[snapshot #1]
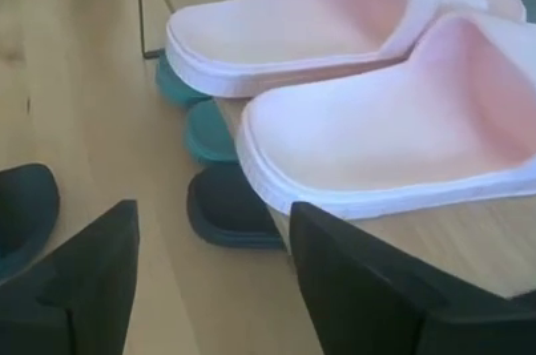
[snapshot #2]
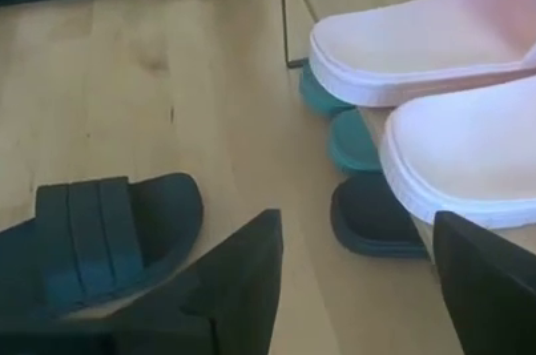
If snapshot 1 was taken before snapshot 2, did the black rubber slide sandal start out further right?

No

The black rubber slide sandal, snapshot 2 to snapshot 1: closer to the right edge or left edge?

Left edge

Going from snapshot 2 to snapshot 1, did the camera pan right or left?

Right

